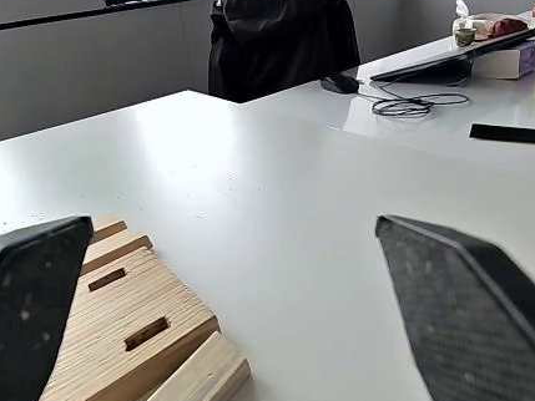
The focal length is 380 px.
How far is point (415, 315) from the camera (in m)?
0.084
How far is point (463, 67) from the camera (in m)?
0.857
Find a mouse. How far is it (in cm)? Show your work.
Pixel: (338, 81)
Edge pixels: (321, 83), (358, 83)
Size in pixels = 358 - 321 = 37 px
Physical size ≈ 8.7 cm
Depth = focal length * physical size / size in pixels = 380 * 8.7 / 37 = 89.4 cm
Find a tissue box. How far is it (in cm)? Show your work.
Pixel: (513, 62)
Edge pixels: (505, 50), (514, 79)
Size in pixels = sqrt((514 - 505)^2 + (79 - 50)^2) = 30 px
Physical size ≈ 6.3 cm
Depth = focal length * physical size / size in pixels = 380 * 6.3 / 30 = 79.8 cm
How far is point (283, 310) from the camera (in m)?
0.327
